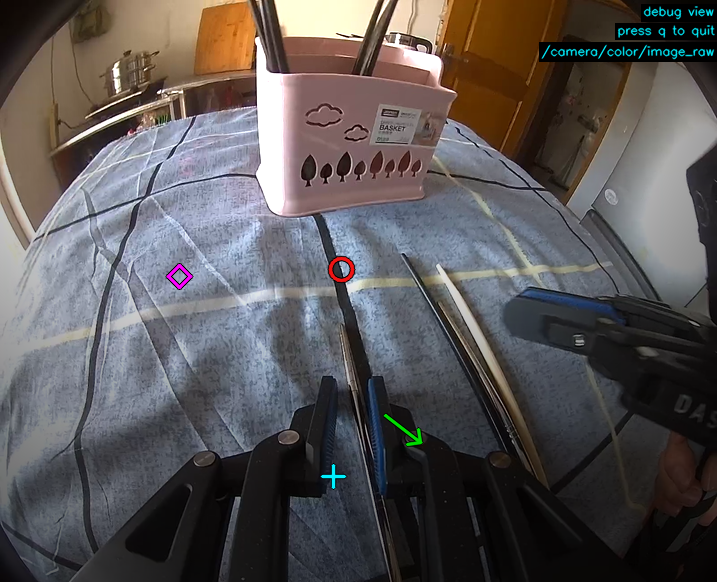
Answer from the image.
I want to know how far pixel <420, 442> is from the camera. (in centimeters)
about 7.5 centimetres
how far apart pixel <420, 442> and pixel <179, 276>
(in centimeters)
about 16.1 centimetres
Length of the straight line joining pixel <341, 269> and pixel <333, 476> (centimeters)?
about 11.8 centimetres
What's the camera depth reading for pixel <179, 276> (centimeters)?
about 14.7 centimetres
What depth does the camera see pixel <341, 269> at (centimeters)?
about 17.0 centimetres
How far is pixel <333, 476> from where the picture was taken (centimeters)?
about 10.4 centimetres
